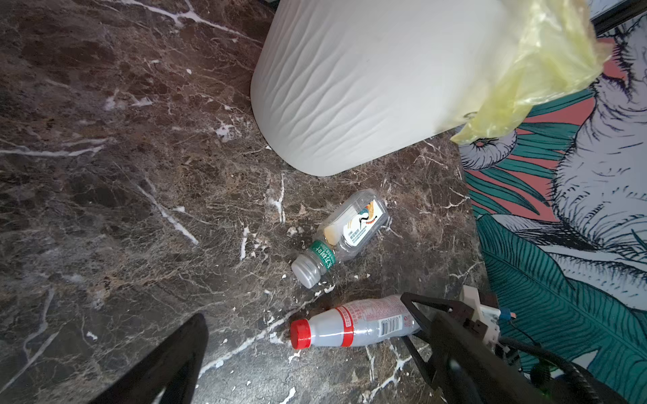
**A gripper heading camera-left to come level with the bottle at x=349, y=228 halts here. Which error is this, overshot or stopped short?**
overshot

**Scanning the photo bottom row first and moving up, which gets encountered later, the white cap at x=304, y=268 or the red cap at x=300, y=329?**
the white cap

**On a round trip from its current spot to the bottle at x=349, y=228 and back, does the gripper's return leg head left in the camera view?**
yes

